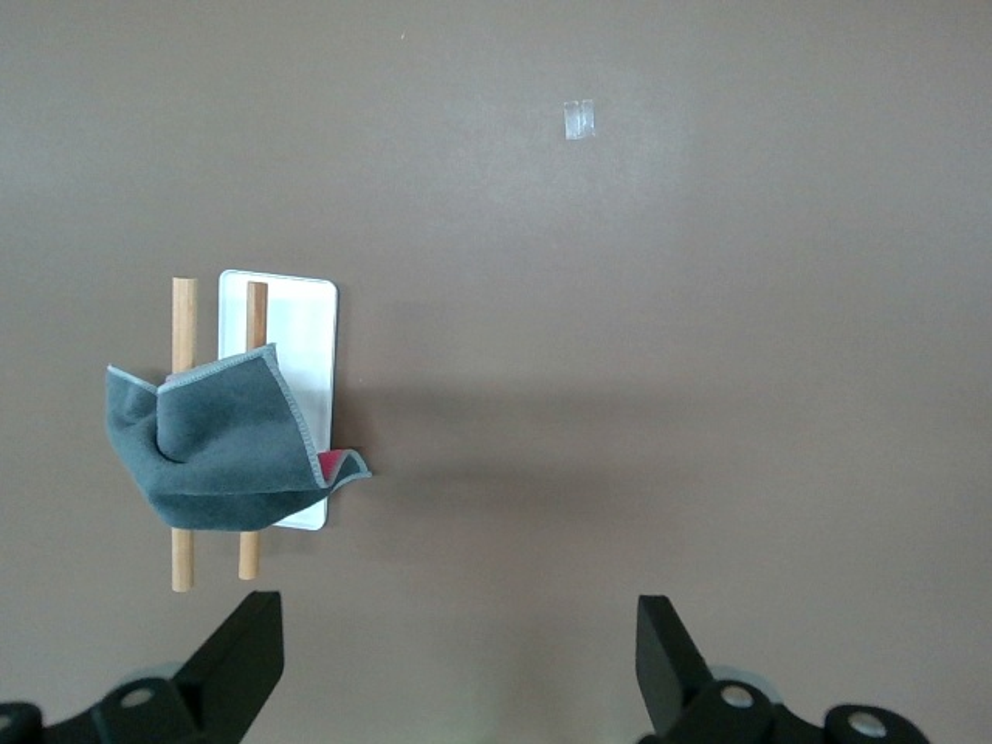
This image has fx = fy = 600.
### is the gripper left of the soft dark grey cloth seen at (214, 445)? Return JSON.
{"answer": false}

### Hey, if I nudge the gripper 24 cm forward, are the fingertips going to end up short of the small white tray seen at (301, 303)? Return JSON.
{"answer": true}

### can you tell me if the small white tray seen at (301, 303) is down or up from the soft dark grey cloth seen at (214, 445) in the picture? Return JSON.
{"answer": "up"}

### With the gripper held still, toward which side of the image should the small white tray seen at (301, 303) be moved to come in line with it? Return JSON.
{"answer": "right"}

